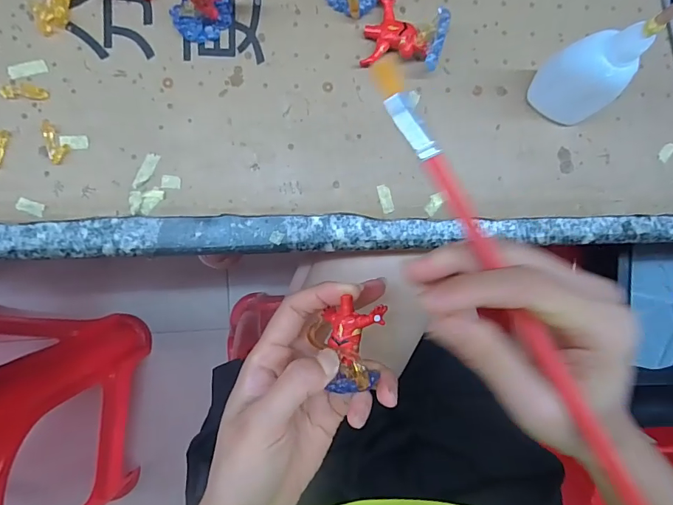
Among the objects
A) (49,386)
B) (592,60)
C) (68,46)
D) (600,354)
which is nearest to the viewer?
(600,354)

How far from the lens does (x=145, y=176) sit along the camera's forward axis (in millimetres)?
272

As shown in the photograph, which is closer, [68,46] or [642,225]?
[68,46]

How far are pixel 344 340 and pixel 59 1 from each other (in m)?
0.26

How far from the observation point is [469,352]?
0.624 feet

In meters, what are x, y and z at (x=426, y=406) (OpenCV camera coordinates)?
(0.083, 0.142, 0.391)

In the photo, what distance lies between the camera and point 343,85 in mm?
285

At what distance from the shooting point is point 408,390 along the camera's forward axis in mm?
389

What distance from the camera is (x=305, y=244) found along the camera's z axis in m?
0.29

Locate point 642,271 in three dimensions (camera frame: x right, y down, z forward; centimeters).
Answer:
(41.1, 2.6, 57.3)

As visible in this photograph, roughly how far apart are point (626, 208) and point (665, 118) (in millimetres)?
71

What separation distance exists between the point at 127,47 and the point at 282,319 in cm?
19.2

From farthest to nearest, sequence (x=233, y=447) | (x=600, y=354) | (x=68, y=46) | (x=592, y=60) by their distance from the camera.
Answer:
(x=68, y=46)
(x=592, y=60)
(x=233, y=447)
(x=600, y=354)

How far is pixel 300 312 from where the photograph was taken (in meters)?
0.26

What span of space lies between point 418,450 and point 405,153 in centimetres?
25.5

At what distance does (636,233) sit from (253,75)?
0.948 feet

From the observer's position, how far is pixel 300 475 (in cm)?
24.6

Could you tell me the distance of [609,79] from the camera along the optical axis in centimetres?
24.3

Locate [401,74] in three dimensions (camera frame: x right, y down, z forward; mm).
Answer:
(42, -116, 288)

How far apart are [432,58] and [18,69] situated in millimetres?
249

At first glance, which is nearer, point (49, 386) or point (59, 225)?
point (59, 225)

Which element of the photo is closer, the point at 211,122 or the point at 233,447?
the point at 233,447

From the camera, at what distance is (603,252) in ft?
1.64
